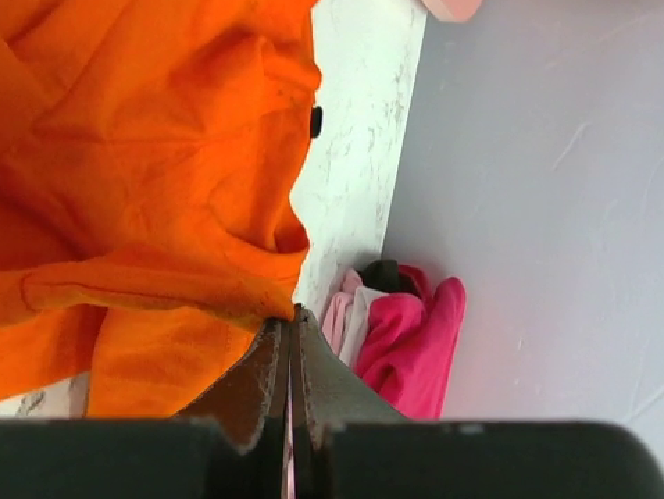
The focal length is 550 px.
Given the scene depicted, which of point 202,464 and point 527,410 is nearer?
point 202,464

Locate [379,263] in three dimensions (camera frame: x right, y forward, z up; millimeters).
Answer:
(40, 466, -12)

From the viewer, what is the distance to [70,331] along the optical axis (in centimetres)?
21.3

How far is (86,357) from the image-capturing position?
225 millimetres

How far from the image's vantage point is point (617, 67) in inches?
18.68

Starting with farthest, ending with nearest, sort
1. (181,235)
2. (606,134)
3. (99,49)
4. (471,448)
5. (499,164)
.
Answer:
(499,164) > (606,134) > (181,235) > (99,49) > (471,448)

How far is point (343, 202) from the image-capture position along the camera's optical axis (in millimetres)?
422

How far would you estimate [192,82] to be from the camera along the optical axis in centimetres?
22.0

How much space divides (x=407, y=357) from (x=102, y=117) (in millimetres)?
278

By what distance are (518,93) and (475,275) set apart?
0.177 metres

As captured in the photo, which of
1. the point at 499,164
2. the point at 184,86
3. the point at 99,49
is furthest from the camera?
the point at 499,164

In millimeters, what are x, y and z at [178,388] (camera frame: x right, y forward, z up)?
(-69, 242, -63)

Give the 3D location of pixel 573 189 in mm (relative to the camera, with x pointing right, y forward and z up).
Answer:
(216, 501, 54)

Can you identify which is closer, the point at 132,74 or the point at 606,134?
the point at 132,74

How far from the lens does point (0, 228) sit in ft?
0.579

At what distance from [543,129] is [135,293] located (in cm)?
45.3

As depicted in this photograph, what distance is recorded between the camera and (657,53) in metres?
0.461

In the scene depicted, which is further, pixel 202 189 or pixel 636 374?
pixel 636 374

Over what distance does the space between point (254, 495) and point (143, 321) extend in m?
0.187

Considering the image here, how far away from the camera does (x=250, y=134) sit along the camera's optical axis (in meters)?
0.278

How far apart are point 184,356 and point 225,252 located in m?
0.072

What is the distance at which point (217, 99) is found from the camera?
0.226 meters
